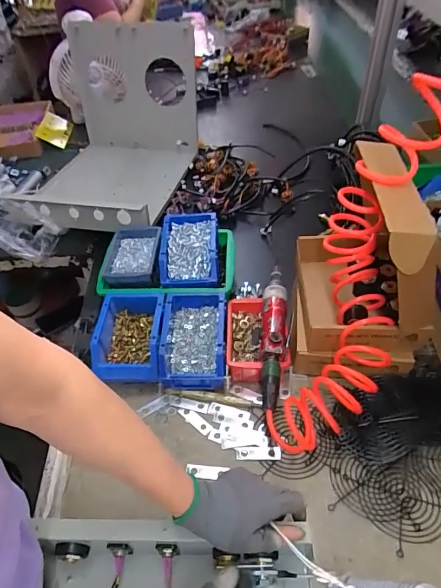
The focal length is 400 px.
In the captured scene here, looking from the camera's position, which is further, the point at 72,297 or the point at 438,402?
the point at 72,297

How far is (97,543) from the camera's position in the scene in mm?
469

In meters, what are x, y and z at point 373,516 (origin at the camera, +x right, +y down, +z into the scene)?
(0.196, 0.289, 0.499)

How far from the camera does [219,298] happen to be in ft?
2.266

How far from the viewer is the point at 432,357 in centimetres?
67.1

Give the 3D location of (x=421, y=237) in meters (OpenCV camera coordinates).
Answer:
(0.226, -0.061, 0.474)

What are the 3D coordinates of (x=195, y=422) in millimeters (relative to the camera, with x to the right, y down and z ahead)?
(-39, 200, 606)

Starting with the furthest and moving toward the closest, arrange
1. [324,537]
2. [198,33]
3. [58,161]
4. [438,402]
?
[198,33]
[58,161]
[438,402]
[324,537]

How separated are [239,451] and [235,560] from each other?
6.32 inches

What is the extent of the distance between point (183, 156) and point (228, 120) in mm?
291

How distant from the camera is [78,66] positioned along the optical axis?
1205 mm

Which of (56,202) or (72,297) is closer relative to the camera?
(56,202)

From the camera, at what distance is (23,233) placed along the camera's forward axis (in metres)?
0.927

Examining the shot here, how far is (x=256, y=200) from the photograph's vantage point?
0.994 metres

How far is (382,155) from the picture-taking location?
0.603 m

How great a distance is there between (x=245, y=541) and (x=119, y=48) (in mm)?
1164

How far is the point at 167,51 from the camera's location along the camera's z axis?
107.5 centimetres

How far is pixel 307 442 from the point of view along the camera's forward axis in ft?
1.746

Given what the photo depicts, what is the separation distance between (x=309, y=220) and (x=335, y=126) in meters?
0.580

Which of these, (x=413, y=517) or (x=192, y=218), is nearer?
(x=413, y=517)

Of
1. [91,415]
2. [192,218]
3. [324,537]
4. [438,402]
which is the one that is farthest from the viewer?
[192,218]

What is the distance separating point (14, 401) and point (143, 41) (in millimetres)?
1035

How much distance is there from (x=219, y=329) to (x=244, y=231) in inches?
13.81
